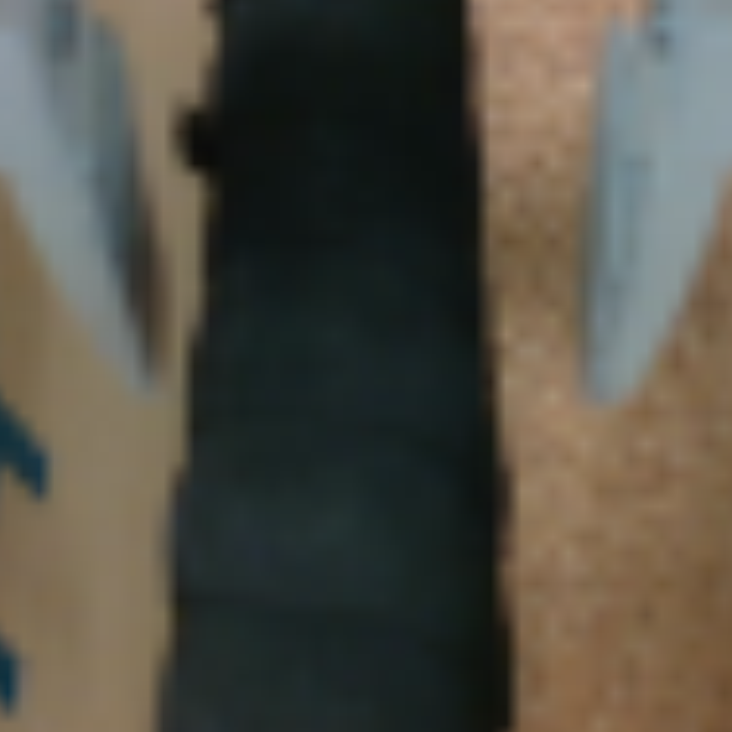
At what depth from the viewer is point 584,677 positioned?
28.6 centimetres

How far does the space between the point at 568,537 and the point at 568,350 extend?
0.037 m

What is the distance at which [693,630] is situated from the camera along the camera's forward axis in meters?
0.285

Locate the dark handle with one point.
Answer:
(334,506)

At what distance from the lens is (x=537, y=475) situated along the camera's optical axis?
30.5 centimetres

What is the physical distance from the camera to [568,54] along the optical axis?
33.7 cm

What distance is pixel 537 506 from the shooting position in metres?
0.302

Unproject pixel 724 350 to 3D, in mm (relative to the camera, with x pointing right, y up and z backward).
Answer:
(68, 3, -309)

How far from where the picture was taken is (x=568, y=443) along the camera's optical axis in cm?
30.6

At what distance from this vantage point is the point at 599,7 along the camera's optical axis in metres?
0.340

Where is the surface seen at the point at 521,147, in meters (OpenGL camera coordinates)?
(0.032, 0.044, -0.330)

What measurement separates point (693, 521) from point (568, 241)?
0.062 m

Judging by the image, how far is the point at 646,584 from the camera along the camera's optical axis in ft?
0.955

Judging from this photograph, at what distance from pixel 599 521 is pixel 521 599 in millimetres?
20
